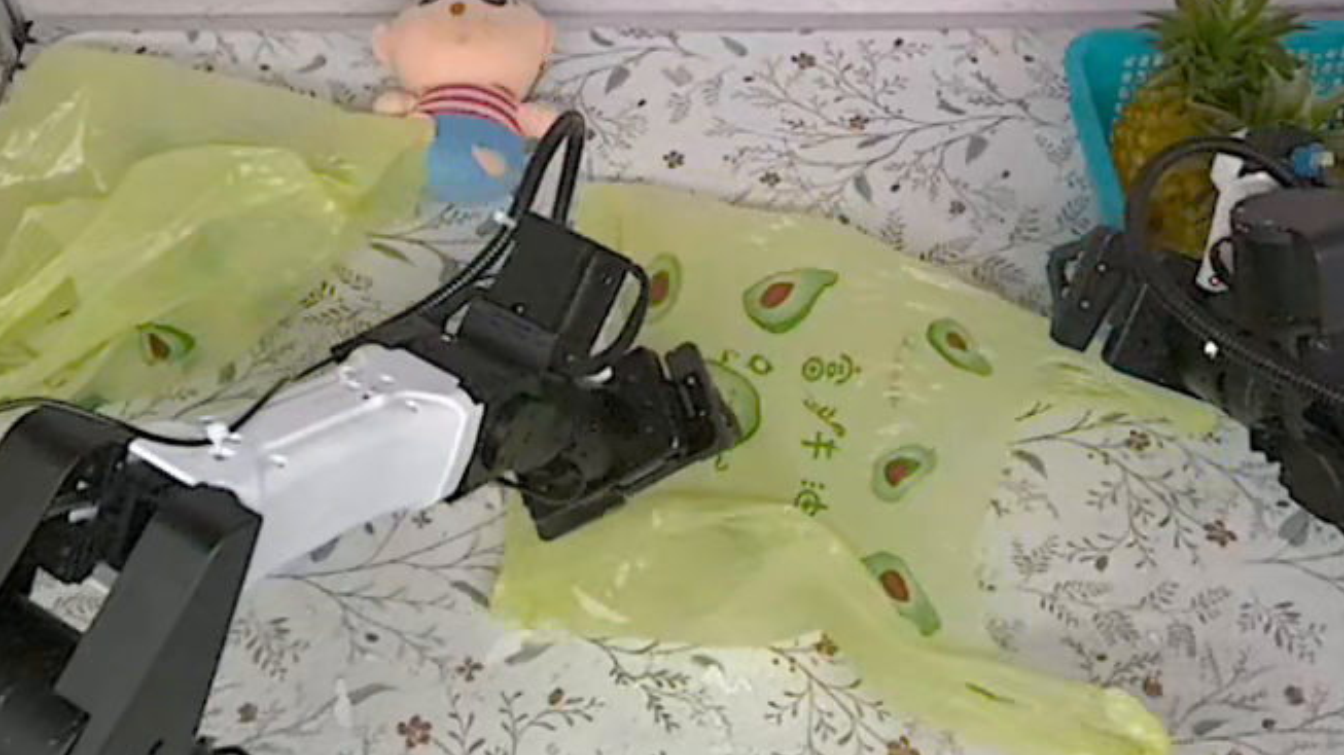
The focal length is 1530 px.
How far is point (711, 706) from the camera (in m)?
0.89
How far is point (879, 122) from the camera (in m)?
1.19
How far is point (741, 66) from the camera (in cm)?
121.6
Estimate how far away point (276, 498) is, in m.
0.54
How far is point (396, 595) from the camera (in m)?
0.94
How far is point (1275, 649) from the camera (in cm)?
91.5
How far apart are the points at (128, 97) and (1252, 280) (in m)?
0.75
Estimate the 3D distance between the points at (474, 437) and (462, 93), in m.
0.47
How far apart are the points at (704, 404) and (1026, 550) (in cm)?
24.5
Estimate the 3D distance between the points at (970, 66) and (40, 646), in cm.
87.4
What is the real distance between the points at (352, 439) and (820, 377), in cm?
41.0
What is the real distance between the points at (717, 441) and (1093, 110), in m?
0.39
